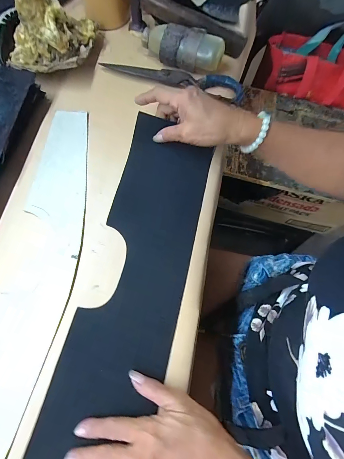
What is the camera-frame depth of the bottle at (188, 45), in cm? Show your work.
Edges: (141, 39), (223, 55)
Real size across the view ~ 12.9 cm
Size in the image = sqrt((223 - 141)**2 + (55 - 39)**2) = 84 px
Focal length ~ 250 px
Distance = focal length * real size / size in the image = 250 * 12.9 / 84 = 38.4 cm
